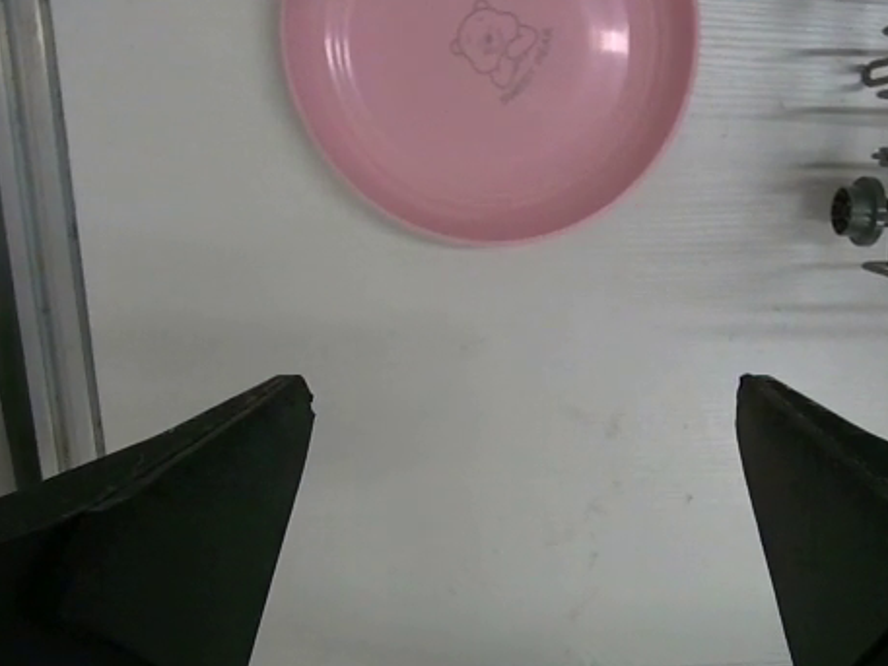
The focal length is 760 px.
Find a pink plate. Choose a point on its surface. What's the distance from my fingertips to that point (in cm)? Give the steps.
Where the fingertips would meet: pixel (517, 391), depth ~ 14.9 cm
Pink plate: pixel (492, 6), depth ~ 37.6 cm
Ahead = object depth - fingertip depth = 37.6 - 14.9 = 22.7 cm
Right of the fingertips ~ -2.2 cm
Down from the fingertips ~ -16.6 cm
Distance = sqrt(ahead**2 + right**2 + down**2) = sqrt(22.7**2 + (-2.2)**2 + (-16.6)**2) = 28.2 cm
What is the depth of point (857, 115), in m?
0.404
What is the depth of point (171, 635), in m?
0.096
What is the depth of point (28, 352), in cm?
43.4
